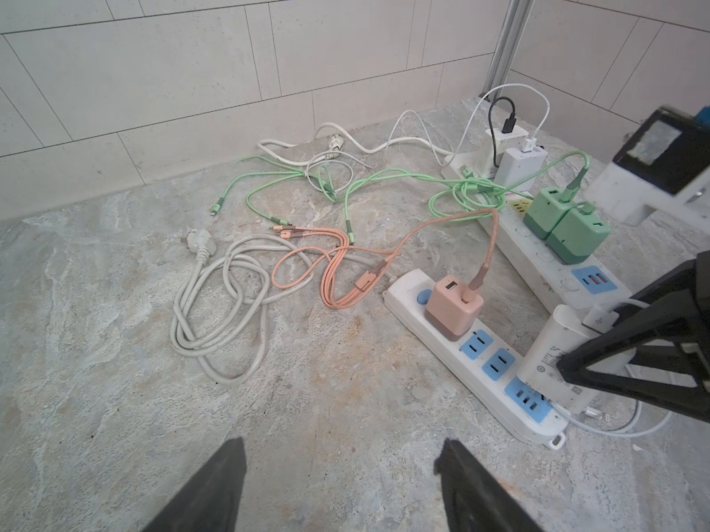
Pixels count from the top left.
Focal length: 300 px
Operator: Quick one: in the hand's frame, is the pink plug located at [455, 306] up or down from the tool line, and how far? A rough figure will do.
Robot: Go 5 centimeters down.
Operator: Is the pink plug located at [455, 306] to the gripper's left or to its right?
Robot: I'm going with right.
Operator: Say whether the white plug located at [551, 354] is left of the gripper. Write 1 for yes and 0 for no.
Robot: 0
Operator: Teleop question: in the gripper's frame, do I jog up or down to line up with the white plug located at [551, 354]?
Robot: It's down in the gripper's frame.
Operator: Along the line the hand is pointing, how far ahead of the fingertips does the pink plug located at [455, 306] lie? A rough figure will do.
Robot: 16 centimeters along the approach axis.
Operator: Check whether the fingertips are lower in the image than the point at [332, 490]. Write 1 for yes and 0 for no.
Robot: 0.
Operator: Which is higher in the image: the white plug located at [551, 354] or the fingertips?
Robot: The white plug located at [551, 354] is higher in the image.
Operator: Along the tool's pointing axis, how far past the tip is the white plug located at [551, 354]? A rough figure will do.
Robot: Roughly 11 centimeters ahead of the tips.
